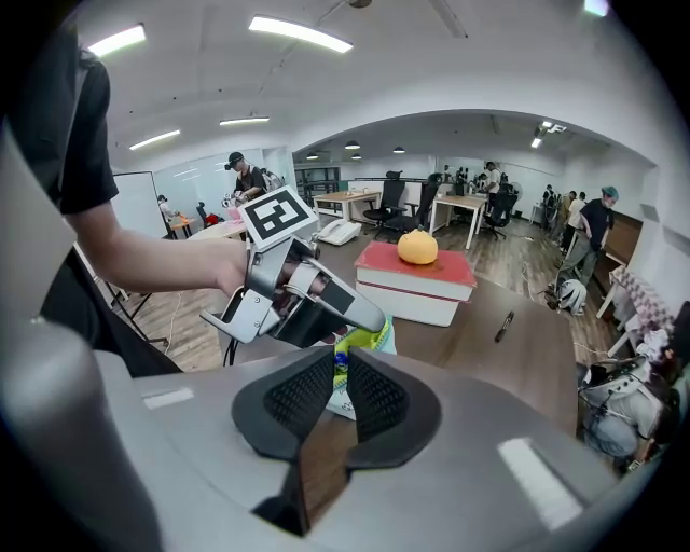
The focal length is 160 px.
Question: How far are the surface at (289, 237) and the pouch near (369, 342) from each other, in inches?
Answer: 5.3 in.

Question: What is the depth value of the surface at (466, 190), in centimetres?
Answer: 318.4 cm.

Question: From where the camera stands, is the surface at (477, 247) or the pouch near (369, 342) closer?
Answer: The pouch near (369, 342).

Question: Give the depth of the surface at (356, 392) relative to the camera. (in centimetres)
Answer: 9.0 cm.

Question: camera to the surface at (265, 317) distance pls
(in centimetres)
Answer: 14.1 cm.

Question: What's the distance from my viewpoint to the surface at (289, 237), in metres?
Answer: 0.142 m.

